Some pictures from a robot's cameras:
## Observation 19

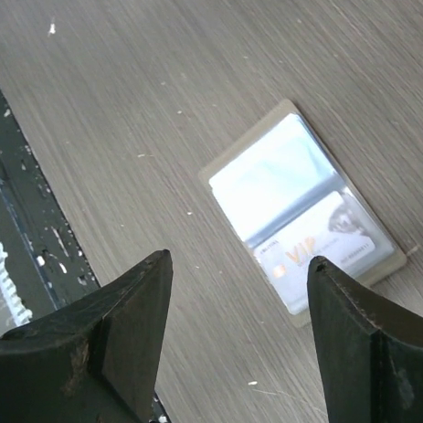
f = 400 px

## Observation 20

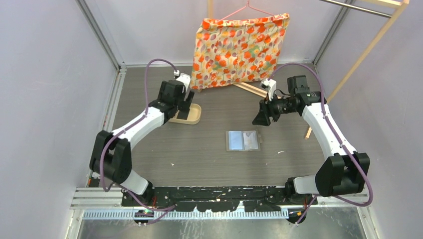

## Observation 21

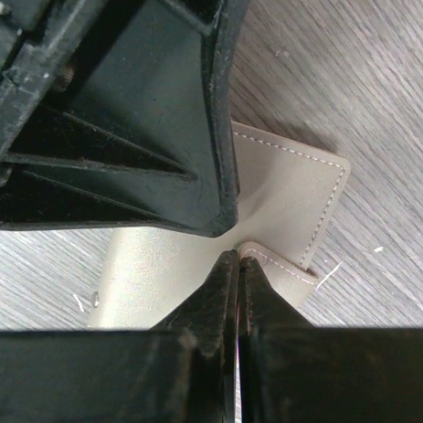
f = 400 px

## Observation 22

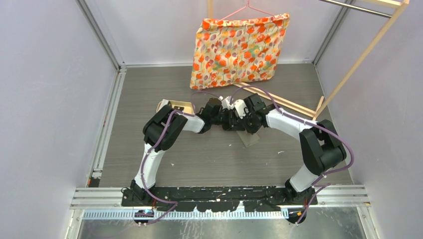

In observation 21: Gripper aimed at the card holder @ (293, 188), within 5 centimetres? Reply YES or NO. YES.
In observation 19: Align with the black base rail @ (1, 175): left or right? Left.
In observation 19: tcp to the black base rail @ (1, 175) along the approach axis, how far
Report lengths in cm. 25.0 centimetres.
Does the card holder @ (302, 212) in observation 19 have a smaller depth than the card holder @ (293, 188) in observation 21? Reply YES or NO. NO.
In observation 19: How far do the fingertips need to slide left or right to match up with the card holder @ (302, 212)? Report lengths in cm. Right by 4.9 centimetres.
